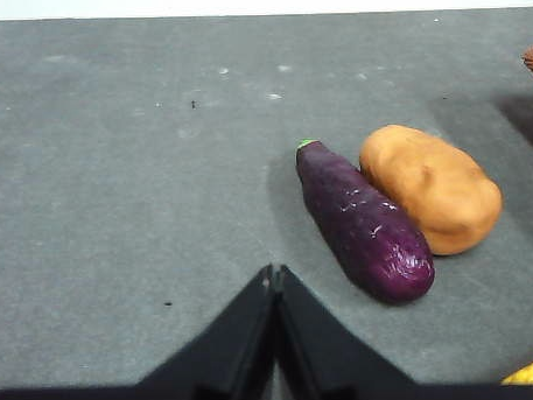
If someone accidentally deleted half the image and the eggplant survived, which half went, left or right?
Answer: left
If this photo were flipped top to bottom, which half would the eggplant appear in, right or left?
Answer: right
